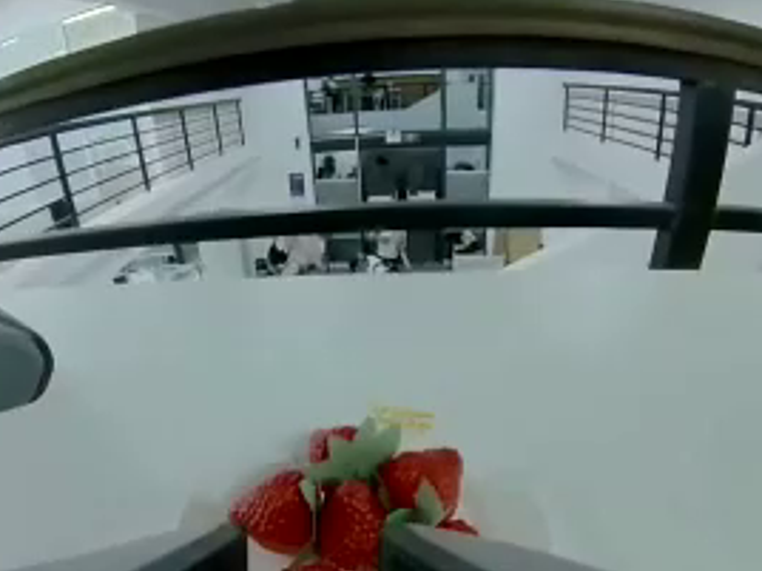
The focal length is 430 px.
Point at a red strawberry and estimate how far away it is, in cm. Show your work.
Position in the image: (274, 509)
Endpoints: (257, 489), (308, 539)
Span in the image = √((308 - 257)² + (539 - 489)²) = 71 px
Actual span ≈ 2.7 cm
Distance from the camera = focal length · actual span / span in the image = 430 · 2.7 / 71 = 16.4 cm
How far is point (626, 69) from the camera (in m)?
0.363
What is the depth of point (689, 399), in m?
0.206
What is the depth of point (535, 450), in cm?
19.7
